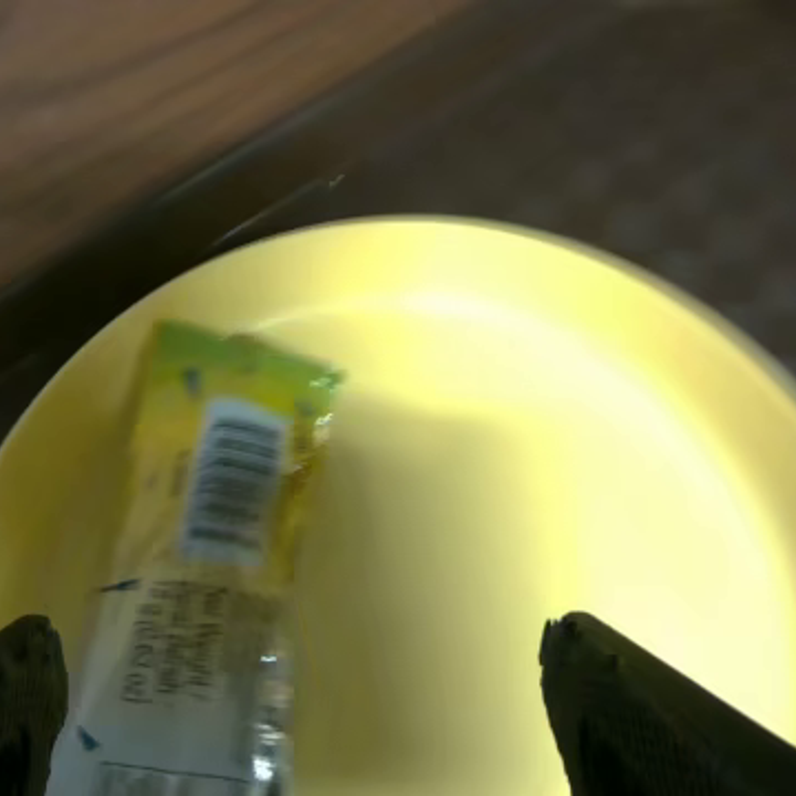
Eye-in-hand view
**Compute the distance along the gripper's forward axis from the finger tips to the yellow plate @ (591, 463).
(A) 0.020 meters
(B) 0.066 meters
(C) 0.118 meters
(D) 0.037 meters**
(B) 0.066 meters

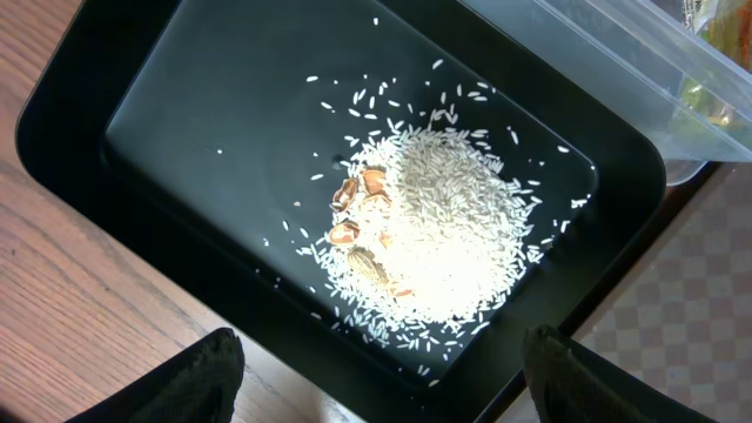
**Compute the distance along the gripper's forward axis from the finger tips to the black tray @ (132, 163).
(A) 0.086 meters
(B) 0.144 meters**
(B) 0.144 meters

